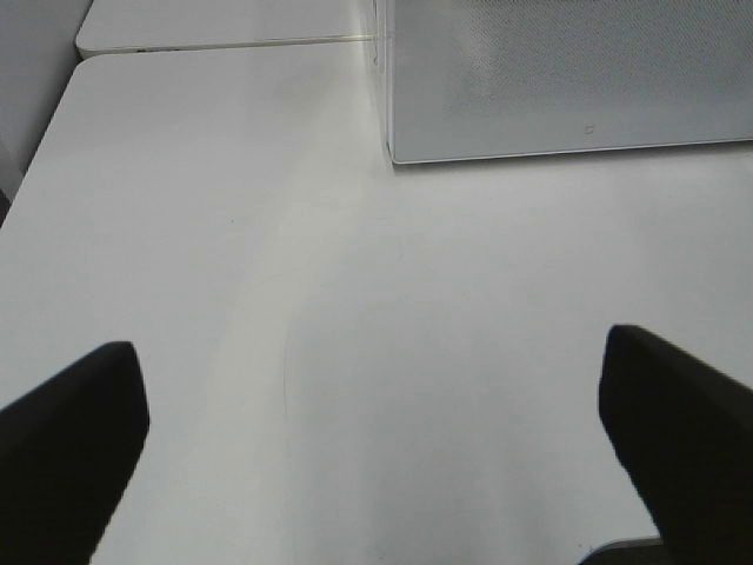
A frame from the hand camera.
<question>Quick sanity check: is the microwave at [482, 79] closer than 80 centimetres to the end effector tips? Yes or no?</question>
<answer>yes</answer>
